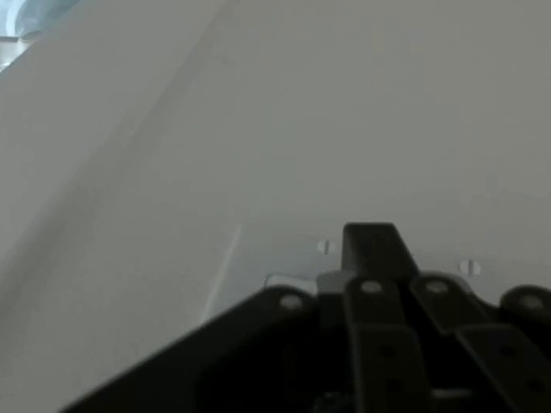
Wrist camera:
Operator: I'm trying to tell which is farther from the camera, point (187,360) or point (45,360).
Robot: Point (45,360).
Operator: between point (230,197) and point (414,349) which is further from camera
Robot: Point (230,197).
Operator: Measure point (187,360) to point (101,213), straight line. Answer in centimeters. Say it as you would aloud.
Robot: Thirteen centimetres.
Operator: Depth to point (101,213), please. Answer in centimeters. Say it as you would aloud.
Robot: Twenty-two centimetres.
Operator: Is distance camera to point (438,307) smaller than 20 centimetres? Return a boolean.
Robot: True
